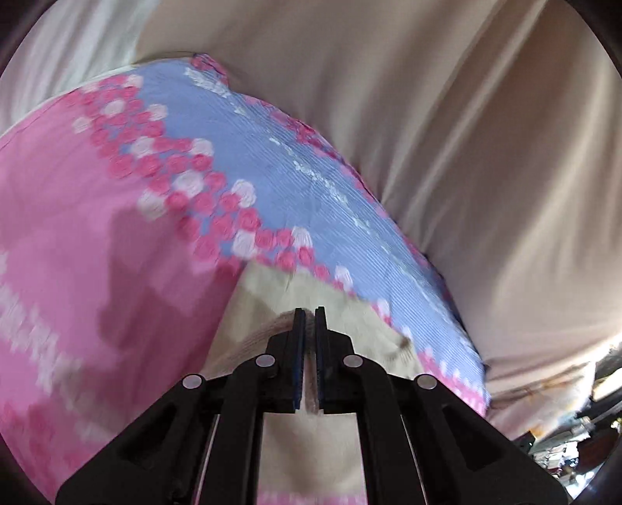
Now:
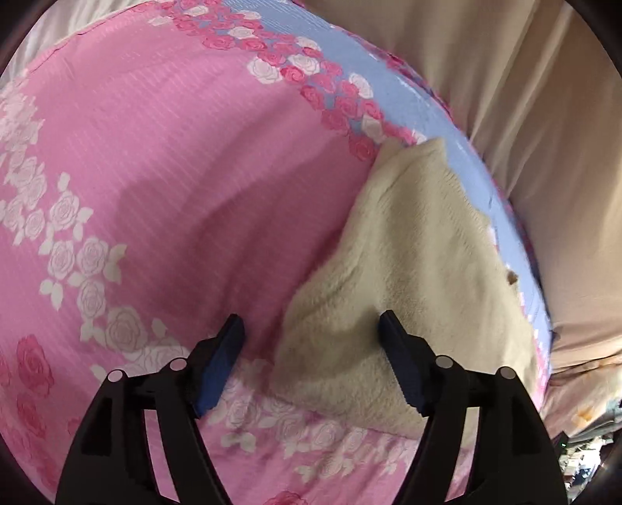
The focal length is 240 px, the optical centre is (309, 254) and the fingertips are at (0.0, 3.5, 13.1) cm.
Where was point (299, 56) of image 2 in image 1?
[185, 175]
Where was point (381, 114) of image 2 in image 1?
[258, 223]
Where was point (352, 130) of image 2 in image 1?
[221, 254]
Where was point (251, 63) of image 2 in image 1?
[140, 199]
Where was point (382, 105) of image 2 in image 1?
[263, 210]
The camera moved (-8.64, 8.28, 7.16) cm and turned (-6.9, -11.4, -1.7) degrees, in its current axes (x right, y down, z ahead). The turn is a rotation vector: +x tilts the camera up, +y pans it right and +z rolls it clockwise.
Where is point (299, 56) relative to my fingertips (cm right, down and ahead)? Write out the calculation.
In image 1: (185, 175)
Lens distortion: too large to triangulate
Depth by eye ≈ 19.6 cm
Right of the camera ≈ -1.1 cm
Down from the camera ≈ -21.7 cm
From the fingertips = (right, down, depth) - fingertips = (-1.1, -21.7, 19.6) - (0.0, 3.5, 13.1) = (-1.1, -25.2, 6.5) cm
Between the fingers? no
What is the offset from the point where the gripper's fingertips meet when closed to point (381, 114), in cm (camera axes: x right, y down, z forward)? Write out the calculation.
In image 1: (258, 223)
Lens distortion: too large to triangulate
Depth by eye ≈ 23.9 cm
Right of the camera ≈ 8.5 cm
Down from the camera ≈ -16.5 cm
From the fingertips = (right, down, depth) - fingertips = (8.5, -16.5, 23.9) - (0.0, 3.5, 13.1) = (8.5, -20.0, 10.8) cm
Between the fingers? no
